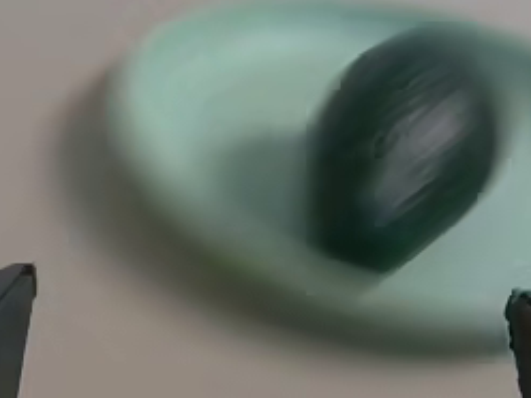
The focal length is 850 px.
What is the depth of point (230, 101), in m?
0.302
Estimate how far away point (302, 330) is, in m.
0.233
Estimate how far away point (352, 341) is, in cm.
23.3
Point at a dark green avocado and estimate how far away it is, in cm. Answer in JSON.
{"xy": [405, 133], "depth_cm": 23.0}
